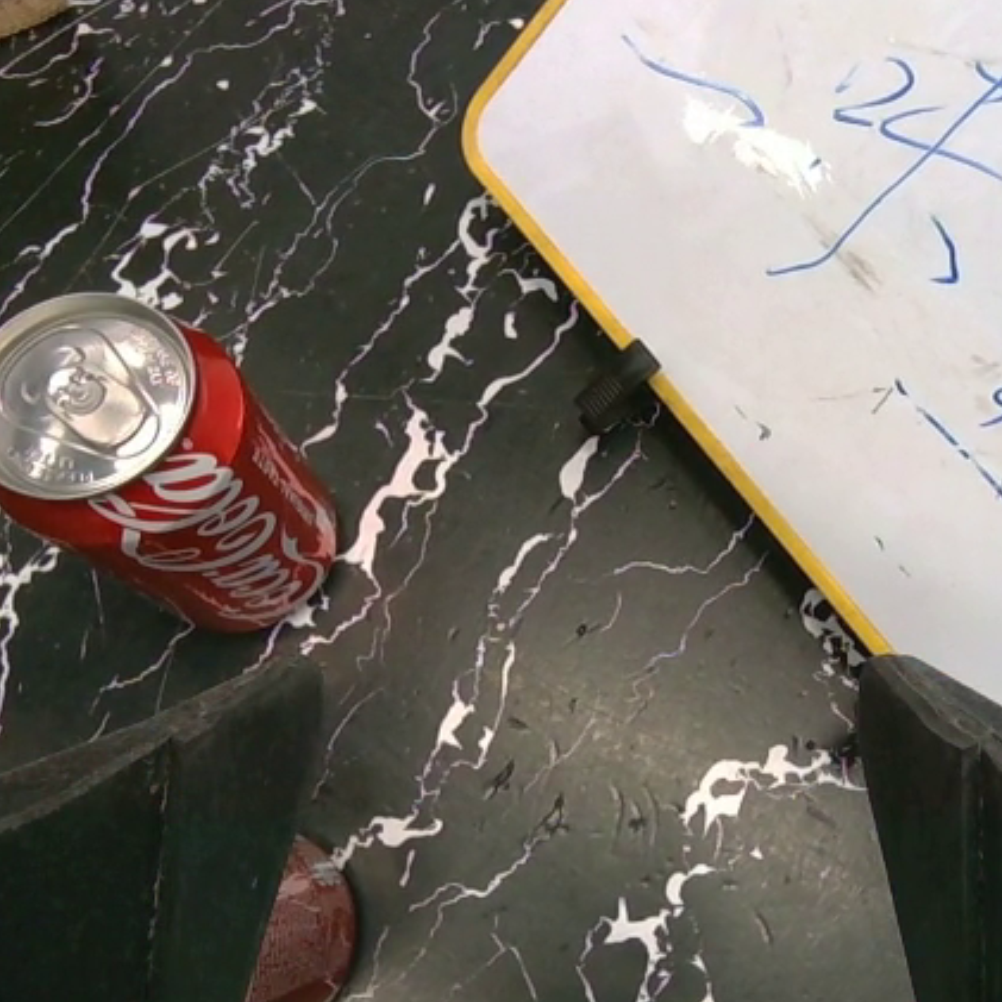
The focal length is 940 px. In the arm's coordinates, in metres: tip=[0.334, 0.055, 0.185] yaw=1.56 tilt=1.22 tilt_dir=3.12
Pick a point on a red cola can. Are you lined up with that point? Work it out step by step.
Red cola can: pixel (120, 436)
Going straight down, the gripper lands at: (591, 788)
Offset right in the picture ≈ -0.110 m
Offset up in the picture ≈ 0.068 m
Picture right, in the arm's axes = (cos(yaw), sin(yaw)) = (cos(1.56), sin(1.56)) = (0.011, 1.000)
Picture up, in the arm's axes = (-sin(yaw), cos(yaw)) = (-1.000, 0.011)
Move = offset right × picture right + offset up × picture up = -0.110 × (0.011, 1.000) + 0.068 × (-1.000, 0.011) = (-0.069, -0.109) m
Target = tip + move = (0.334, 0.055) + (-0.069, -0.109) = (0.265, -0.054) m
Length of the move = √((-0.069)² + (-0.109)²) = 0.129 m
Lined up (within 0.02 m)? 0.129 ≥ 0.02, so no
